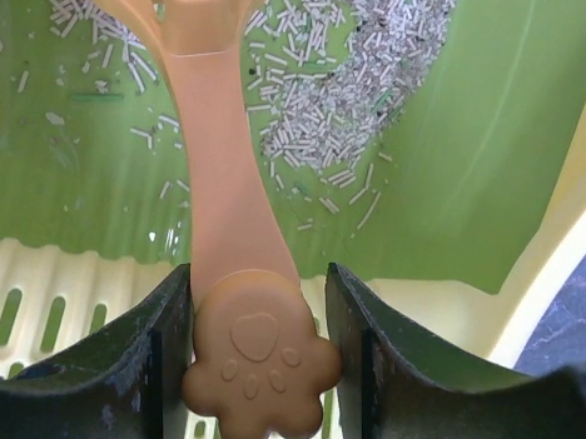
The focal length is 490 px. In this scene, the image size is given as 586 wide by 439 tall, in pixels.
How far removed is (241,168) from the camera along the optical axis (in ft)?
0.481

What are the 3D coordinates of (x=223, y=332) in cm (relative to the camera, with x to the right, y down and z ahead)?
(-1.7, 2.7, 11.9)

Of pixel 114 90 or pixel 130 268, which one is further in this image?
pixel 114 90

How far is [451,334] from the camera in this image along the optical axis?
0.183 metres

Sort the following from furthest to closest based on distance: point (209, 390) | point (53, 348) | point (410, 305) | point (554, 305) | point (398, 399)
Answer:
1. point (554, 305)
2. point (410, 305)
3. point (53, 348)
4. point (209, 390)
5. point (398, 399)

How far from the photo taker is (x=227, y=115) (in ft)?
0.495

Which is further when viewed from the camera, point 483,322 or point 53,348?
point 483,322

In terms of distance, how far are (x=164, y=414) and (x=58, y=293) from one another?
0.061 meters

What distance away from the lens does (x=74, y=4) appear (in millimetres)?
187

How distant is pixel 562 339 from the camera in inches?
13.73

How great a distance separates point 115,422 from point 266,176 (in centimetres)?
17.4

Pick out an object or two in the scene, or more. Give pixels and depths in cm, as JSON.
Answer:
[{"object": "litter box", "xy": [552, 104], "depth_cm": 20.3}, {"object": "litter scoop", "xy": [224, 179], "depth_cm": 14.4}]

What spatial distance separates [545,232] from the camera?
16.8 cm

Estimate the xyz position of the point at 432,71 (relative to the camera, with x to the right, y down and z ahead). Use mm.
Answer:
(70, -75, 250)

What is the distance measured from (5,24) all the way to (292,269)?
0.149 metres

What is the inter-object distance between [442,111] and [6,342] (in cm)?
21.7

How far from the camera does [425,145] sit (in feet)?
0.843

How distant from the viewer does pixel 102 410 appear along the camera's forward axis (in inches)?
2.43
